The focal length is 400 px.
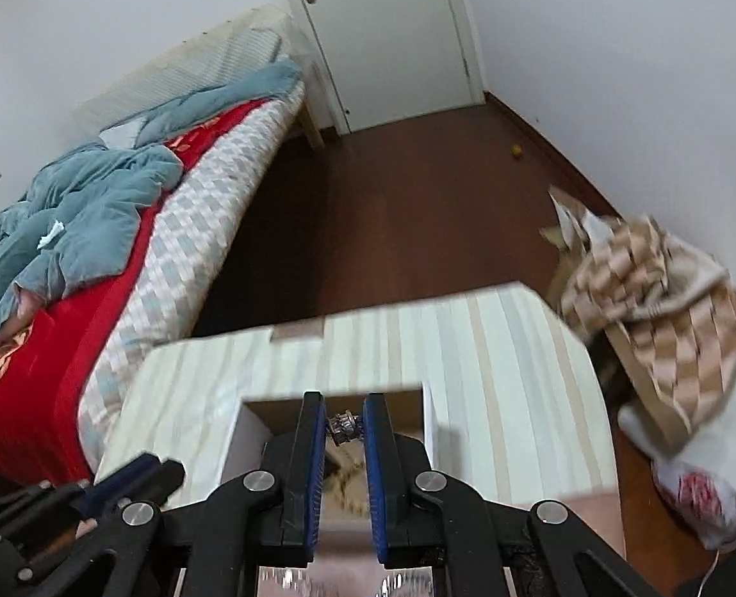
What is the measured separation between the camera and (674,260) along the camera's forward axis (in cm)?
63.7

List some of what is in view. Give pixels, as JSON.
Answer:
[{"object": "silver chain", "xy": [344, 429]}]

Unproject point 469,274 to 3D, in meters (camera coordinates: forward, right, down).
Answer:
(1.131, 0.297, -0.071)

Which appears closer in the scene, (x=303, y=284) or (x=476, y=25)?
(x=303, y=284)

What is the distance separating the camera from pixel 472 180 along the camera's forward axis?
1.500 metres

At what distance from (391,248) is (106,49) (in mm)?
2130

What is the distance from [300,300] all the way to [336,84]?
1459mm

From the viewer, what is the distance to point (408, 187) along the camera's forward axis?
157.6 cm

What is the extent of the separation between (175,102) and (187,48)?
31.9 cm

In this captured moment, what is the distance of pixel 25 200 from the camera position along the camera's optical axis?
106.7 cm

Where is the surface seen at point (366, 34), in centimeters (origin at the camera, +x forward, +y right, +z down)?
(180.7, 1.5, -144.2)

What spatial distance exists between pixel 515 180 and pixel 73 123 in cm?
262.1

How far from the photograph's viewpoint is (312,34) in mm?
1791

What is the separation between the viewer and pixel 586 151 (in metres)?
1.123

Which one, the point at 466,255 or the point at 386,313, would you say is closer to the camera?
the point at 386,313

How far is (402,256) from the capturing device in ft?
4.145

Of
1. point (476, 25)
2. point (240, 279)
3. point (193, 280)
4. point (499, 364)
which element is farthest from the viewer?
point (476, 25)

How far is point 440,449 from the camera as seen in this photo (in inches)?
13.15
